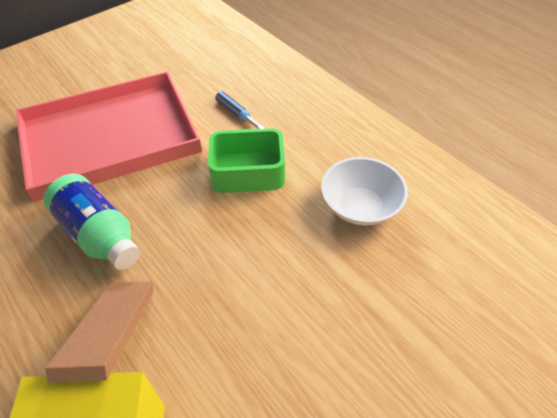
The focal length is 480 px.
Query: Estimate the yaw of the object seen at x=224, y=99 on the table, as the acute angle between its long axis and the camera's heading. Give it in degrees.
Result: approx. 40°
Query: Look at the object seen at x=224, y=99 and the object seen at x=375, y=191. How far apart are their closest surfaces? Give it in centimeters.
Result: approx. 12.5 cm
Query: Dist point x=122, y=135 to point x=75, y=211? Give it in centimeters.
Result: approx. 18.0 cm
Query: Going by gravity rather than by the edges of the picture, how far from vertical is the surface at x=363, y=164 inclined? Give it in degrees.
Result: approx. 22°
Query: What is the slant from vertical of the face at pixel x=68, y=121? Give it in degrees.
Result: approx. 90°
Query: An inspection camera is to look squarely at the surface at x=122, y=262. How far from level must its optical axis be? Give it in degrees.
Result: approx. 0°
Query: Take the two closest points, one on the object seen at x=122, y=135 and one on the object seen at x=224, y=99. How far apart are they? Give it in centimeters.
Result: approx. 4.8 cm
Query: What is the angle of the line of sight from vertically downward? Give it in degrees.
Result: approx. 39°
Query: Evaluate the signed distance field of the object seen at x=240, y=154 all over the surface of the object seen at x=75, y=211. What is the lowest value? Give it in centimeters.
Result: approx. 11.1 cm
